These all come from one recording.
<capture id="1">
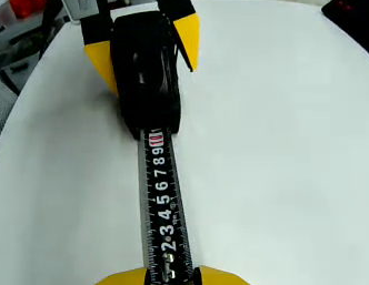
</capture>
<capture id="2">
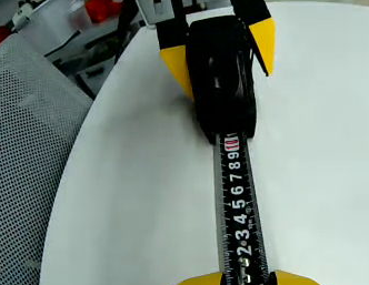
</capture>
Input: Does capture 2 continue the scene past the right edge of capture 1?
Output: no
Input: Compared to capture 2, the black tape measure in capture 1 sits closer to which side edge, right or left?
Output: left
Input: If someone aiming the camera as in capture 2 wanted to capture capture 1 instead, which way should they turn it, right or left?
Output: right
